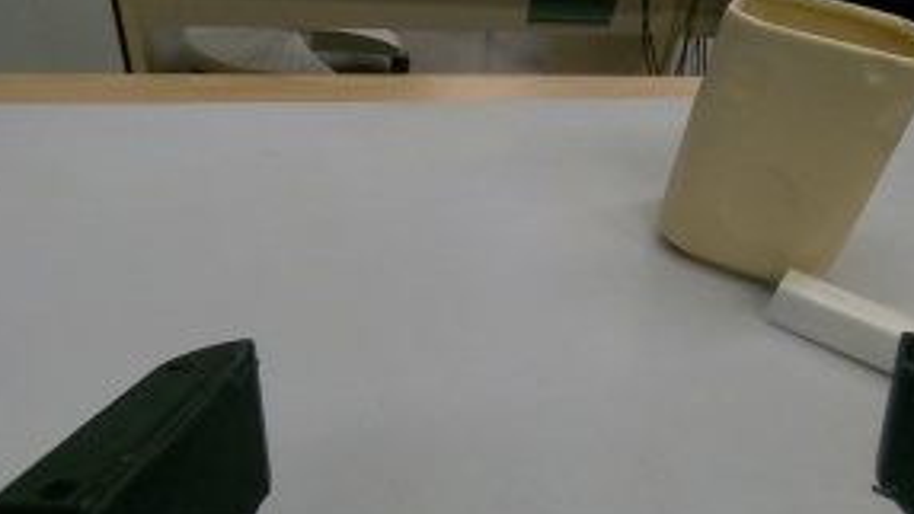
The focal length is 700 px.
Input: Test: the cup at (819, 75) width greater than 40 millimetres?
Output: yep
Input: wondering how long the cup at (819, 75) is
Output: 131 millimetres
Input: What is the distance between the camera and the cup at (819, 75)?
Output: 261 millimetres
